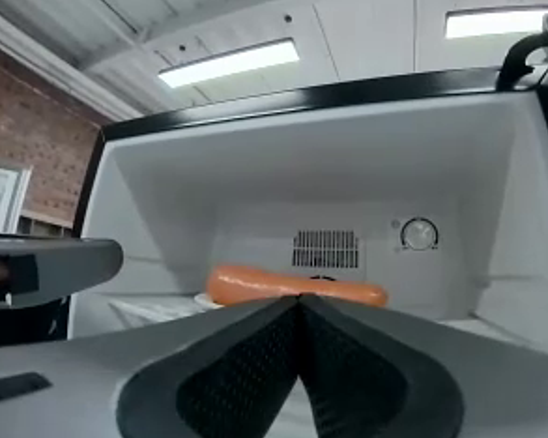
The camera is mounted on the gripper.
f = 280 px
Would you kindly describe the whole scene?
A gripper with dark, textured fingers reaches toward the open white interior of what looks like a fridge or freezer. A long orange object resembling a carrot lies inside, with a vent and a round knob on the back wall. Bright lights hang from the white ceiling, and a brick wall is visible to the left.
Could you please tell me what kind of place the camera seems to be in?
Indoors, under a white ceiling
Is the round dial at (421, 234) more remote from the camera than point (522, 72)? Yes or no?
Yes.
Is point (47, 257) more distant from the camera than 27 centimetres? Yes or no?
No.
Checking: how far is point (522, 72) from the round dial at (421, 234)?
Around 22.2 centimetres, point to point.
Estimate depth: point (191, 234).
Depth: 38.6 centimetres.
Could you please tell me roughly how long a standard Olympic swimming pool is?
50 metres
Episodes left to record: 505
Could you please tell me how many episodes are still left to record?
505 episodes
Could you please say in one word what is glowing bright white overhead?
Light
